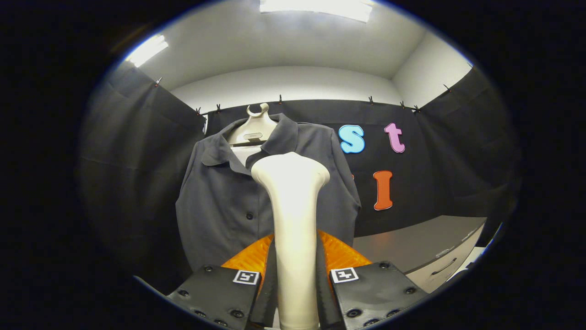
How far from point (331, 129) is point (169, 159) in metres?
0.934

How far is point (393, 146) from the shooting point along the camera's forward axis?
1.005 meters

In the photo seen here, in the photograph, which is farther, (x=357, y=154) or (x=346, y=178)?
(x=357, y=154)

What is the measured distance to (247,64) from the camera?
1.654 metres

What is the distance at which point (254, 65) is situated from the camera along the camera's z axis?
169.3cm

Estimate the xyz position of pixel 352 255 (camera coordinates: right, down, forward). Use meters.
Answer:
(0.040, 0.069, 0.087)

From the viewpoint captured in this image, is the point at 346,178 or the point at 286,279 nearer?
the point at 286,279

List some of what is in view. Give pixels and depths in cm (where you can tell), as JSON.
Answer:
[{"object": "cloth rise plain white walls", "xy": [293, 82], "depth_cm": 165.2}, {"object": "pale hanger", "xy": [254, 126]}, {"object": "cream garment steamer", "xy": [293, 206], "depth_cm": 12.6}, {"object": "drawer handle", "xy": [443, 266]}, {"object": "dark grey shirt", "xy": [219, 201], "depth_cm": 31.4}, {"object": "grey table", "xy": [412, 243], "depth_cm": 31.9}]

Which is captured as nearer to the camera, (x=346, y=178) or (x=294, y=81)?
(x=346, y=178)

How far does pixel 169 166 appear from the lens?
2.191ft

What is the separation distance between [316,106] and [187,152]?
3.583 ft

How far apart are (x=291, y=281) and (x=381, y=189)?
1.066m

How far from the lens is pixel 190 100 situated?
1659 mm

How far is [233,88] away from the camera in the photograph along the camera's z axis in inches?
65.14

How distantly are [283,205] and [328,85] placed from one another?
2.047 meters

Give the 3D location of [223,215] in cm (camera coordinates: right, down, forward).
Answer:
(-17.2, 11.8, 30.5)

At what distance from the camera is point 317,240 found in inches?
4.58

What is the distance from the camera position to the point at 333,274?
0.062 meters
